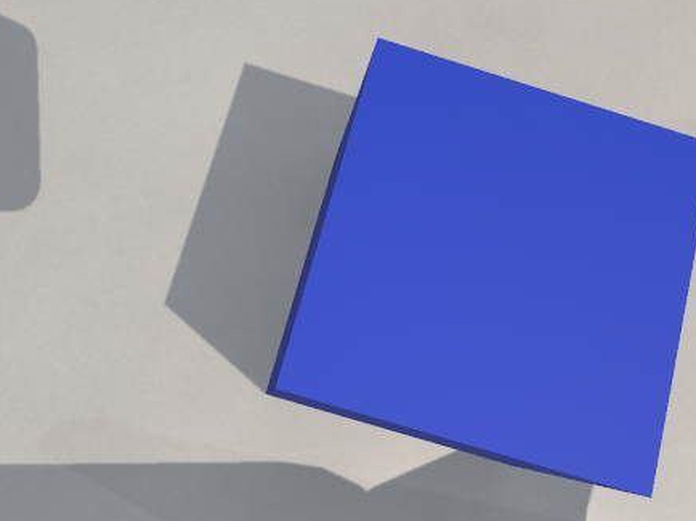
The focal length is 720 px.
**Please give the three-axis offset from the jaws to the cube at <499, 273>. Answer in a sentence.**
The move is 2.1 cm right, 2.6 cm up and 0.3 cm back.

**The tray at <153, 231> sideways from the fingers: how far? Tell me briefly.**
Just about 2.0 cm left.

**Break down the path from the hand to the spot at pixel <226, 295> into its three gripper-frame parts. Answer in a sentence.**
The fingertips need to go 1.0 cm left, 0.9 cm up and 2.8 cm forward.

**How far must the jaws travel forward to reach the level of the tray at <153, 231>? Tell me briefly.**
Close to 3.3 cm.

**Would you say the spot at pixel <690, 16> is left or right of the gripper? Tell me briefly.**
Confirmed: right.

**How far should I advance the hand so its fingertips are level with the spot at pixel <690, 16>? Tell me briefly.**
Still 6.0 cm.

